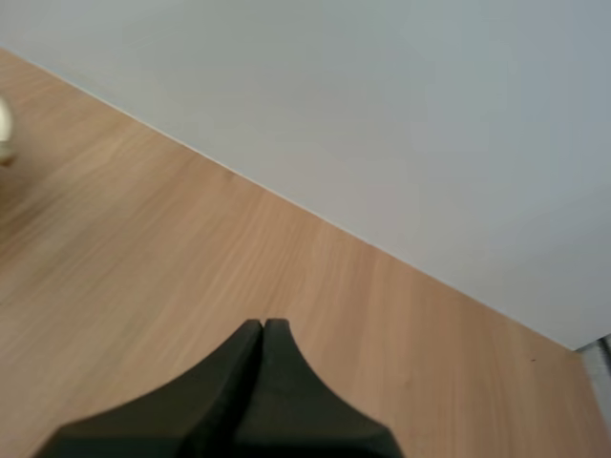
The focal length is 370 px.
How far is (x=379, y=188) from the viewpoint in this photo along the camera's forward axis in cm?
43.4

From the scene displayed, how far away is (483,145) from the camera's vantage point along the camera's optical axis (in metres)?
0.370

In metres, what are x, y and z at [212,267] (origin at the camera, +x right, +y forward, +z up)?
(-0.095, 0.367, -0.035)

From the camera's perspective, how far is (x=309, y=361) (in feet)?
1.129

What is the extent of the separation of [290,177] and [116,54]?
24.0 centimetres

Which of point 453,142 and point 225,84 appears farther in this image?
point 225,84

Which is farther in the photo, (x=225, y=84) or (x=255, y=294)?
(x=225, y=84)

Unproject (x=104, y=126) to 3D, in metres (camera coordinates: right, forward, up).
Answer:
(-0.239, 0.432, 0.126)

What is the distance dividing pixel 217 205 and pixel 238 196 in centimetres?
3.4

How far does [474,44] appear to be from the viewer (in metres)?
0.318

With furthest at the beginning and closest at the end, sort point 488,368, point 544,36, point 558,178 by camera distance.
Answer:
point 488,368 → point 558,178 → point 544,36

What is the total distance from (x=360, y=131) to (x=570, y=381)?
423mm

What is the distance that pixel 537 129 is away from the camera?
0.348 meters

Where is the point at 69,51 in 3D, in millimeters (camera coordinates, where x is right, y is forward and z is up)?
(-278, 427, 212)

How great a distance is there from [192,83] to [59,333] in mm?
285

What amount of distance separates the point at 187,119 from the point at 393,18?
257 millimetres

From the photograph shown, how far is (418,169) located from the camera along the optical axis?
0.406 metres

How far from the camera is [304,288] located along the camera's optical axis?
1.303ft

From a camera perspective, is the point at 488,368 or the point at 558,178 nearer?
the point at 558,178

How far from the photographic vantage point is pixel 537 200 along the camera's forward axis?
39.2 centimetres

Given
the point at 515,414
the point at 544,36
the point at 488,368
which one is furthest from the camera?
the point at 488,368

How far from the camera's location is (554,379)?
466mm

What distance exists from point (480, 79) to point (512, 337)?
13.21 inches
